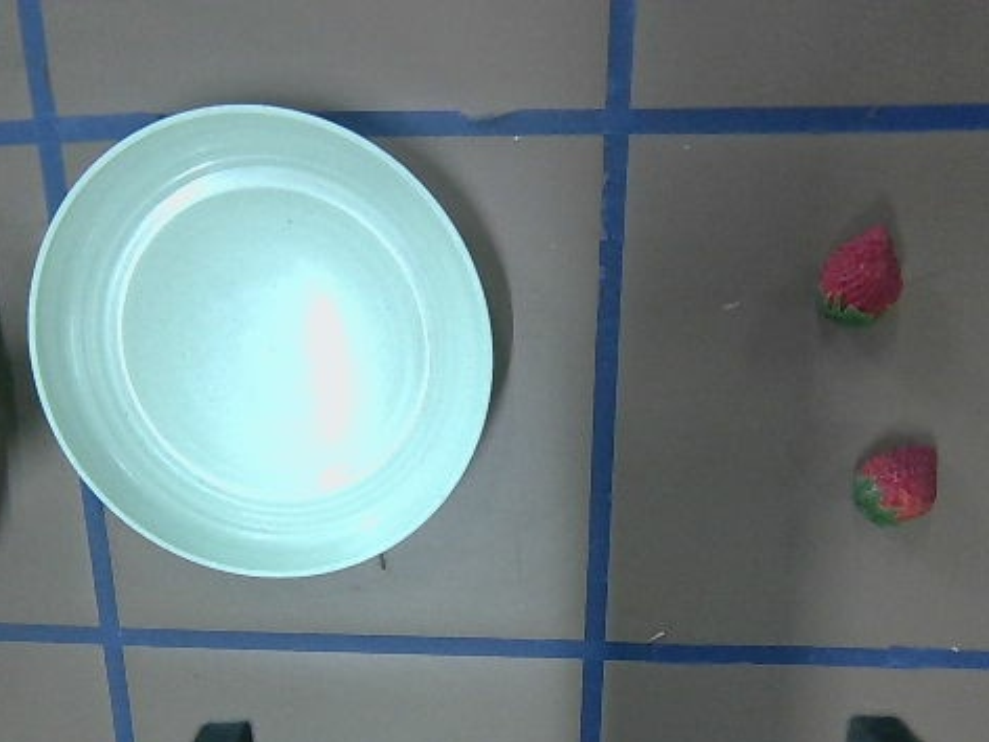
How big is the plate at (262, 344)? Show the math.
Actual size ~ 19.4 cm
Opposite edges: (260, 107), (260, 575)
Size in the image = 575 - 107 = 468 px
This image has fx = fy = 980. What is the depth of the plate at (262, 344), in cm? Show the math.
Depth = focal length * actual size / size in the image = 980 * 19.4 / 468 = 40.6 cm
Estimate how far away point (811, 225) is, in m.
0.40
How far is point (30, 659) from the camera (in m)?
0.49
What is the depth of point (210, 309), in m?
0.42
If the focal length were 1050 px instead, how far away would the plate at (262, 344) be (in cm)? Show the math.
Depth = focal length * actual size / size in the image = 1050 * 19.4 / 468 = 43.5 cm
